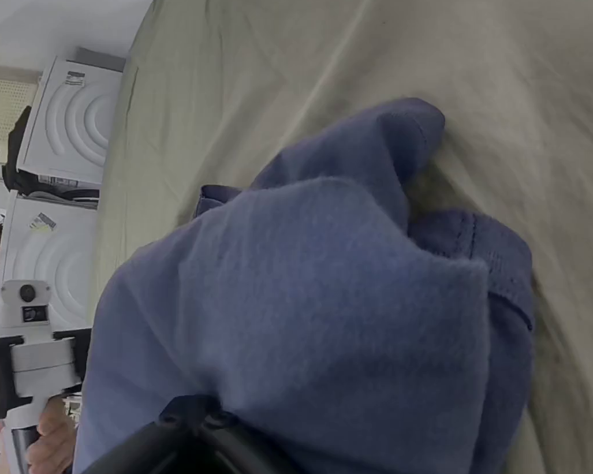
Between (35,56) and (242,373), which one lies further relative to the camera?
(35,56)

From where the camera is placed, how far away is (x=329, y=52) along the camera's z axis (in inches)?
5.25

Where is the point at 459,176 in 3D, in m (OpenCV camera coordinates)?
(0.049, -0.018, 0.091)

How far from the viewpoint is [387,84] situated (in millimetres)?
108

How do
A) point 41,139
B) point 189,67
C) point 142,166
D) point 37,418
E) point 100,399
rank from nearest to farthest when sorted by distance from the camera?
1. point 100,399
2. point 37,418
3. point 189,67
4. point 142,166
5. point 41,139

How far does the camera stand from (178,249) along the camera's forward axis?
0.341ft

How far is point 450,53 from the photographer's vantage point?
9.0 cm

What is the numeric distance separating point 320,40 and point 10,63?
1.812 meters

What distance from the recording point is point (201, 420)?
0.078 metres

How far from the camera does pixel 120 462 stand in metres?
0.055

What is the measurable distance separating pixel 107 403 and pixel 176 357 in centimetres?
4.9

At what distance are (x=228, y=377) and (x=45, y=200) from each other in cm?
121.7

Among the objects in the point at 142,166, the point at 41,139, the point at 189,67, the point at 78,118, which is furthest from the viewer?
the point at 78,118

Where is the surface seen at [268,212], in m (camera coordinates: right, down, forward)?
(-0.008, -0.007, 0.091)

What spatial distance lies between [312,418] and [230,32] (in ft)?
0.858

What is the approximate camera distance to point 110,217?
0.618 metres

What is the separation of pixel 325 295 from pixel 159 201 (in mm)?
275

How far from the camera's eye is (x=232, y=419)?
3.12 inches

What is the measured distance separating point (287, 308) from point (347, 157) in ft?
0.154

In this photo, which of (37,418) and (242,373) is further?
(37,418)

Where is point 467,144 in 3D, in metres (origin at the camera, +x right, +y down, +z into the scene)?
(0.050, -0.026, 0.087)

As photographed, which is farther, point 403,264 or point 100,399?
point 100,399

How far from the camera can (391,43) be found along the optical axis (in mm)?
108
